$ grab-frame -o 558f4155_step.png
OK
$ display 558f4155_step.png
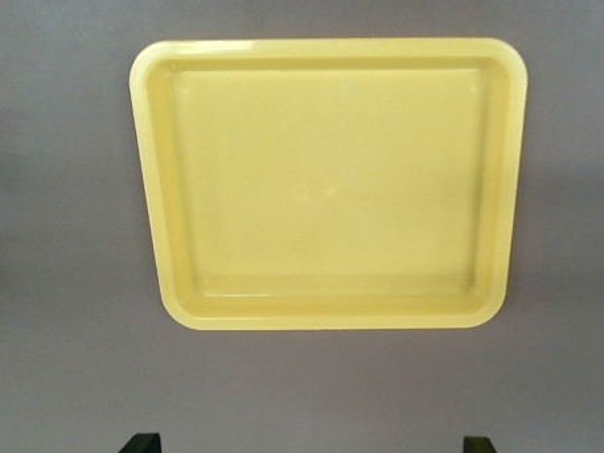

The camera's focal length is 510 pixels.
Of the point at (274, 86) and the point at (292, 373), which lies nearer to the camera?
The point at (274, 86)
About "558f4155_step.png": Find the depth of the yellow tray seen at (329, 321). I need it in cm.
Around 49.9 centimetres
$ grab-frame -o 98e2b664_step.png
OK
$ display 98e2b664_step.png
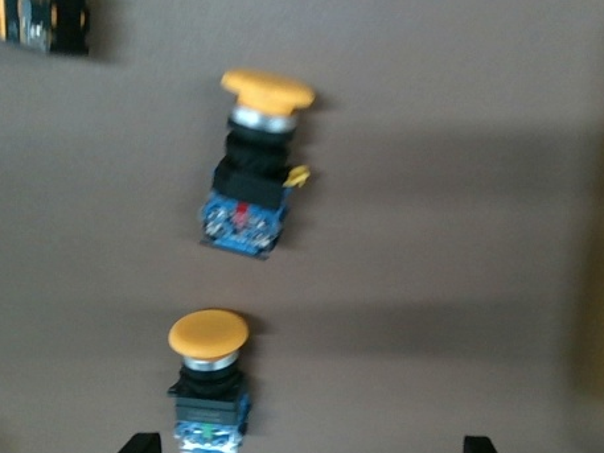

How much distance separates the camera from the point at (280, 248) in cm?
Around 26.6 centimetres
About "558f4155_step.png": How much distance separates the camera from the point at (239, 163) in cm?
Around 48.8 centimetres
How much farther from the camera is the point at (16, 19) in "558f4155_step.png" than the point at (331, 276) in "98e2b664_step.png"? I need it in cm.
20.5 centimetres
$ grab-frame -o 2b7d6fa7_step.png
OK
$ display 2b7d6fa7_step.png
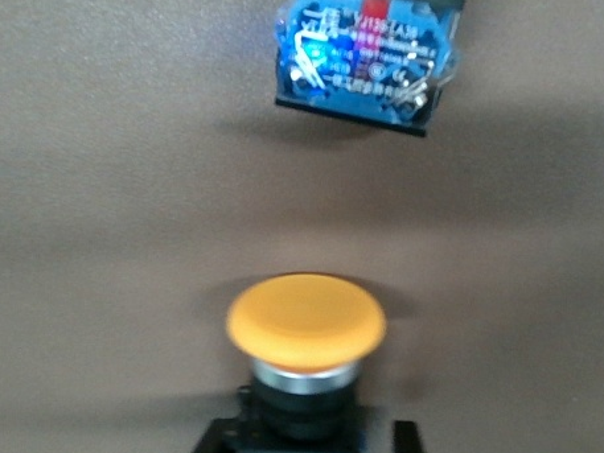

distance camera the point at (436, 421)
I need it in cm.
Around 15.7 centimetres
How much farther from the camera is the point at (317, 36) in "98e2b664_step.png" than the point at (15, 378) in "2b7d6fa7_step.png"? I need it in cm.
6.9 centimetres
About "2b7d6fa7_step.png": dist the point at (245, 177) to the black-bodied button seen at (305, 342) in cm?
Around 4.9 centimetres
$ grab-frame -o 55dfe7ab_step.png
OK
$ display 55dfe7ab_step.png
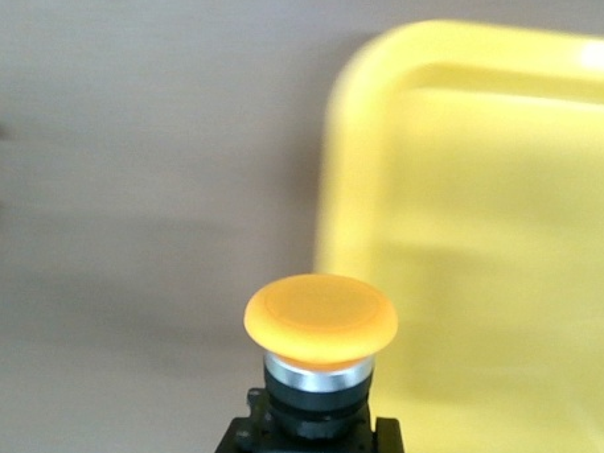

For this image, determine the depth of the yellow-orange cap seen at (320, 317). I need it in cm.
Around 12.3 centimetres
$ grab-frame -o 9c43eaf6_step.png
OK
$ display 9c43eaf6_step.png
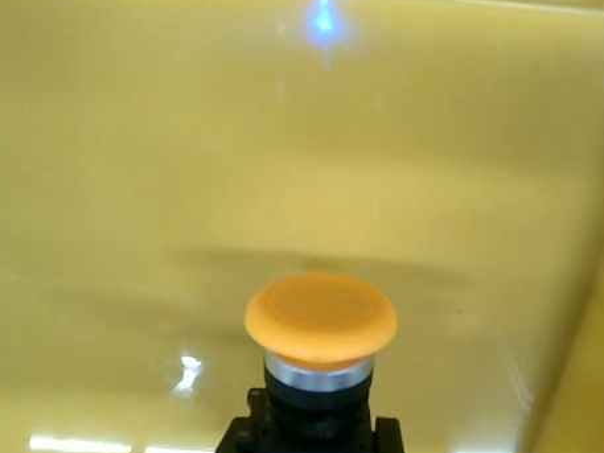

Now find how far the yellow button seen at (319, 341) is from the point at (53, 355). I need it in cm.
Around 11.9 centimetres
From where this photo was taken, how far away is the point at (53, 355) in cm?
Around 18.8 centimetres
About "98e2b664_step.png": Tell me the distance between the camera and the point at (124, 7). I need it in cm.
Around 24.0 centimetres
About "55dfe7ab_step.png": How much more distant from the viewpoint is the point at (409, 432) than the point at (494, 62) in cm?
Around 8.3 centimetres
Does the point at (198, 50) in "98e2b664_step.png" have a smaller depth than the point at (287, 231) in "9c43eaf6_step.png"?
Nope
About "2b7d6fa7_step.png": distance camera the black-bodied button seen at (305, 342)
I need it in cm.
Around 11.3 centimetres
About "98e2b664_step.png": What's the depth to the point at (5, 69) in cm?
Around 25.6 centimetres
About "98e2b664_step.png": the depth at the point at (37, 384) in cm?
Around 31.1 centimetres
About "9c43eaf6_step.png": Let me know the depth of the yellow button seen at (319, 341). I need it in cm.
Around 11.5 centimetres
